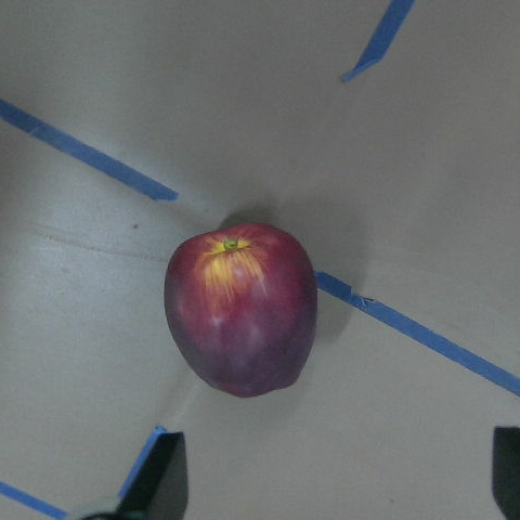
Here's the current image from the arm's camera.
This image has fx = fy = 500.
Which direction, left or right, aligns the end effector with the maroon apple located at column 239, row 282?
left
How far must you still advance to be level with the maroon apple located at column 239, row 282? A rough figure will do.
6 centimeters
